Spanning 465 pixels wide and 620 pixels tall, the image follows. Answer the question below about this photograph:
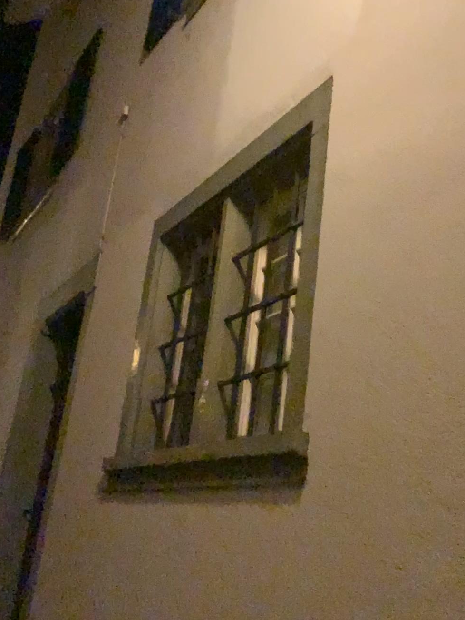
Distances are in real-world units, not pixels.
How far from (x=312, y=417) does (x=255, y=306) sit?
858mm

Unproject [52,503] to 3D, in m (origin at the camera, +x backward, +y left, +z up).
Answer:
(-4.93, 1.13, -1.21)

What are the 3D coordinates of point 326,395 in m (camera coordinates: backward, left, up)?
(-2.34, -0.29, -0.26)

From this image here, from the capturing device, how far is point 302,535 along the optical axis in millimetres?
2269

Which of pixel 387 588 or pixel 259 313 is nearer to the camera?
pixel 387 588

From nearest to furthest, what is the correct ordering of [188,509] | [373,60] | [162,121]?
1. [373,60]
2. [188,509]
3. [162,121]

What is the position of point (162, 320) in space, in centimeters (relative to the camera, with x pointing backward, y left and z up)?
(-413, 37, -6)

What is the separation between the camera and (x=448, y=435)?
5.90 feet

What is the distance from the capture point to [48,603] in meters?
4.43

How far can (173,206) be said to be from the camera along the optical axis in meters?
3.99

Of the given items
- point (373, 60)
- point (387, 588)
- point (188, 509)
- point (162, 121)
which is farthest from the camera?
point (162, 121)

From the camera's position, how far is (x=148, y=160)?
4932 millimetres

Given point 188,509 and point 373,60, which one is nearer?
point 373,60

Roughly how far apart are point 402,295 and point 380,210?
13.0 inches

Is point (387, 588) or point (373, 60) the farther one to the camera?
point (373, 60)

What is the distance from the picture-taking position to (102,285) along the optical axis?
4868 mm

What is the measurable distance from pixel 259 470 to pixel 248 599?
391 mm

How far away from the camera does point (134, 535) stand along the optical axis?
11.3 feet

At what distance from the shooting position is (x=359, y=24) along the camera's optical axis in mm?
2662

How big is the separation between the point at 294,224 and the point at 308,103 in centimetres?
48

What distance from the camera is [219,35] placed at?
422 cm

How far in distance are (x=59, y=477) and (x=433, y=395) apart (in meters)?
3.52

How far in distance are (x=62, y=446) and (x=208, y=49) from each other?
2632 mm
